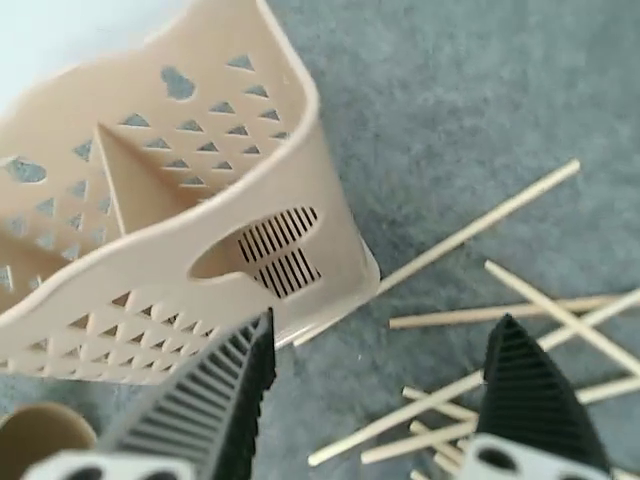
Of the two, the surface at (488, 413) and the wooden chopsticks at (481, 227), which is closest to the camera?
The surface at (488, 413).

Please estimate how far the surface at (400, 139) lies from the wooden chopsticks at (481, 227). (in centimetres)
7.3 centimetres.

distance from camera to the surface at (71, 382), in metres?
0.279 metres.

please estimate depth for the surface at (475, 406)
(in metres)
0.229 metres.

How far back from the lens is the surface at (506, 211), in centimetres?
25.5 centimetres.

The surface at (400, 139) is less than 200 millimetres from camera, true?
No.

